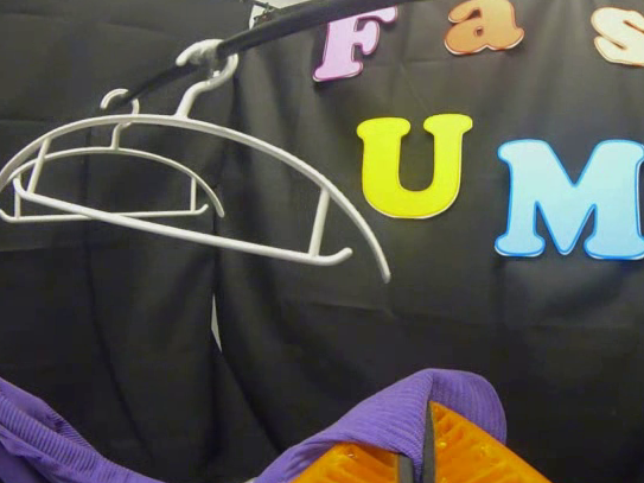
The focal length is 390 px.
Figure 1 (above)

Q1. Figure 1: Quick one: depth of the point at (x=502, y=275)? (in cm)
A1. About 80.6 cm

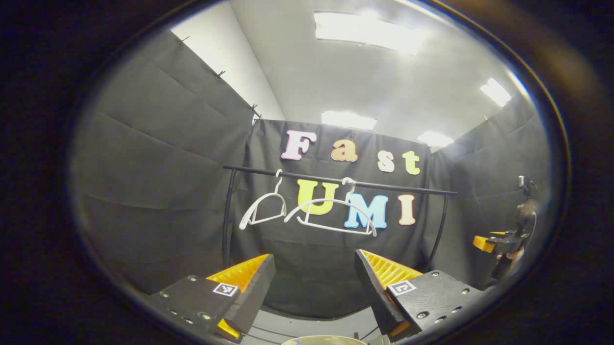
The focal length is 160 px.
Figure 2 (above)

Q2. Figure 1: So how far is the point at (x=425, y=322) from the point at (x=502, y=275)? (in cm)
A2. About 24.0 cm

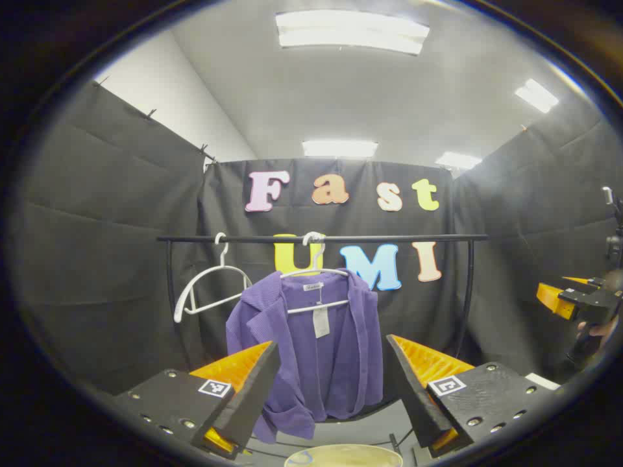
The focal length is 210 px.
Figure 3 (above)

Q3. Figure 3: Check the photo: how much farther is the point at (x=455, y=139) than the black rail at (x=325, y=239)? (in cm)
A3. About 169.4 cm

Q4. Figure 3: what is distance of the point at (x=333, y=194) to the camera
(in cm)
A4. About 130.4 cm

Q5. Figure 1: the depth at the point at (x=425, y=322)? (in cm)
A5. About 91.9 cm

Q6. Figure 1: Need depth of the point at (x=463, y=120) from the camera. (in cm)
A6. About 88.7 cm

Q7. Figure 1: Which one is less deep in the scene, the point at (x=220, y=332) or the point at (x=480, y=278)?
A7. The point at (x=480, y=278)

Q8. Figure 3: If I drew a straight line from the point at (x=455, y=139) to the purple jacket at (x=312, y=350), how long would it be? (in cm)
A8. About 335.3 cm

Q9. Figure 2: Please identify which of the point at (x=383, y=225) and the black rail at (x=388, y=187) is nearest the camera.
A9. The black rail at (x=388, y=187)

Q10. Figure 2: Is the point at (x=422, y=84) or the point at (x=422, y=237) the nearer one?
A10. The point at (x=422, y=237)

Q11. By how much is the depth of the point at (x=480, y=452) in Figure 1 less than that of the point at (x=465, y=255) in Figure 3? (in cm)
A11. 95.4 cm

